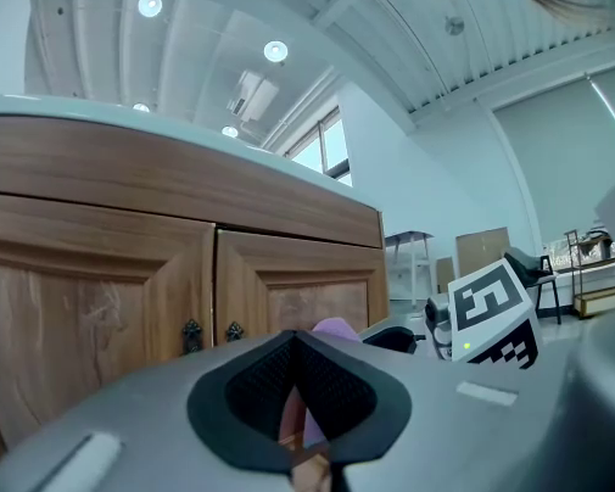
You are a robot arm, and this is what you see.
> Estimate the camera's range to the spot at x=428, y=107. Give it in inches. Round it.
Roughly 85 in.
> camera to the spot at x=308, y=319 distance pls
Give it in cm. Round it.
Roughly 21 cm.
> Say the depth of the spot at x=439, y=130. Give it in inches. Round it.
Roughly 83 in.
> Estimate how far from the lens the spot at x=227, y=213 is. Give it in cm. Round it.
Roughly 16 cm.
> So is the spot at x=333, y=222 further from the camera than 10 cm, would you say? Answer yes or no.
Yes.
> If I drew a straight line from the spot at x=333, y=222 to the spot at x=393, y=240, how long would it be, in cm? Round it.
Roughly 227 cm.
